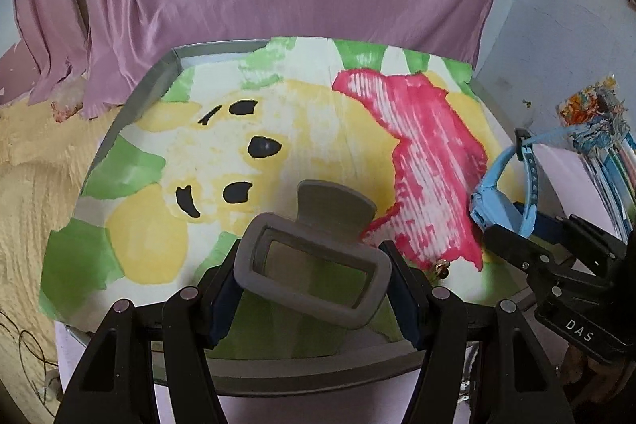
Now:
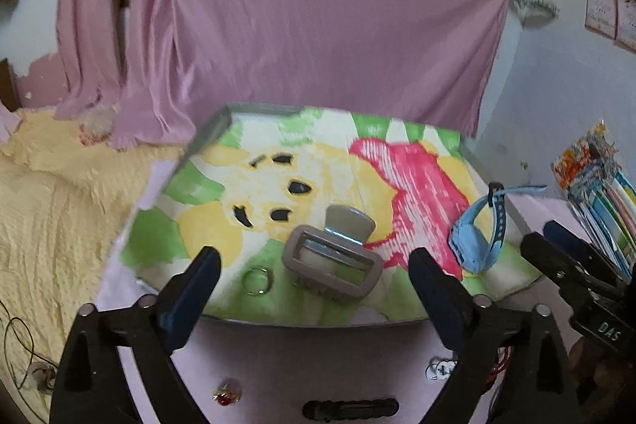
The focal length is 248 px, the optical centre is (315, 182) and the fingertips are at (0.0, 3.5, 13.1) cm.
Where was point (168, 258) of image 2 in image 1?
[100, 283]
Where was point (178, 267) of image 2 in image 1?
[116, 292]
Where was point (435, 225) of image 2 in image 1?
[449, 188]
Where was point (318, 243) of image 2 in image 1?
[288, 239]
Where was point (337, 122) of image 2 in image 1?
[315, 51]
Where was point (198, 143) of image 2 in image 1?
[133, 107]
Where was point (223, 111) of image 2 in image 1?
[167, 58]
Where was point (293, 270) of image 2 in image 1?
[251, 291]
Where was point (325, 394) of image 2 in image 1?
out of view
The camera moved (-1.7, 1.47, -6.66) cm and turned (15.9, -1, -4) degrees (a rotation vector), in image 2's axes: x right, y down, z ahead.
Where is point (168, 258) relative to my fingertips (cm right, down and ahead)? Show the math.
In image 1: (100, 283)
Lens distortion: too large to triangulate
Depth ≈ 13.6 cm
Right of the camera ≈ -9.6 cm
Down from the camera ≈ 5.0 cm
Offset = (right, down, depth) − fingertips = (-9.6, 5.0, 13.6) − (0.0, 3.5, 13.1) = (-9.6, 1.5, 0.5) cm
Is that point where the fingertips would close? no
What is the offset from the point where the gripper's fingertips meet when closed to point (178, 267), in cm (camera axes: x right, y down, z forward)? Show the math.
In image 1: (116, 292)
Lens distortion: too large to triangulate
Depth ≈ 13.8 cm
Right of the camera ≈ -9.0 cm
Down from the camera ≈ 5.6 cm
Offset = (right, down, depth) − fingertips = (-9.0, 5.6, 13.8) − (0.0, 3.5, 13.1) = (-9.0, 2.1, 0.7) cm
Is that point where the fingertips would close? no
